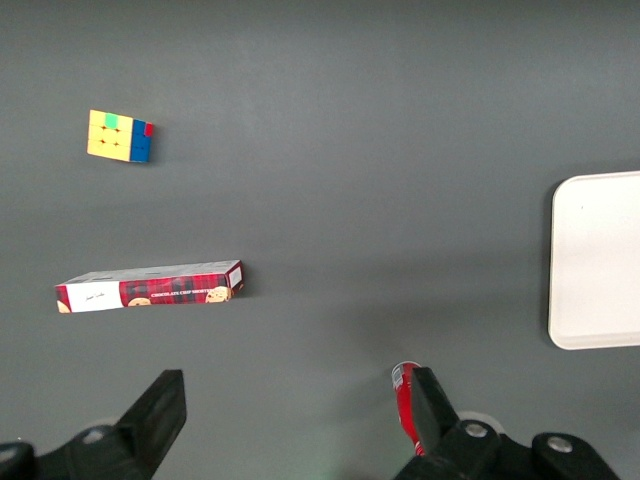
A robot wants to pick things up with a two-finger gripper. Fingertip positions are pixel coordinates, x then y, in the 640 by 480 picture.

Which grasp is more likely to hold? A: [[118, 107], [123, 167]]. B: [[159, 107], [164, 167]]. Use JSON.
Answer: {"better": "A", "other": "misses"}

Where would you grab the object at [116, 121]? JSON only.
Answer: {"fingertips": [[119, 165], [128, 110]]}

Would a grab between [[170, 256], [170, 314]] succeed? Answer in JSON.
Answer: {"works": true}

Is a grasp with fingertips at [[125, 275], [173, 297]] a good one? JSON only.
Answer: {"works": false, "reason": "too_narrow"}

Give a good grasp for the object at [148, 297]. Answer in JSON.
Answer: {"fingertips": [[148, 310], [150, 261]]}

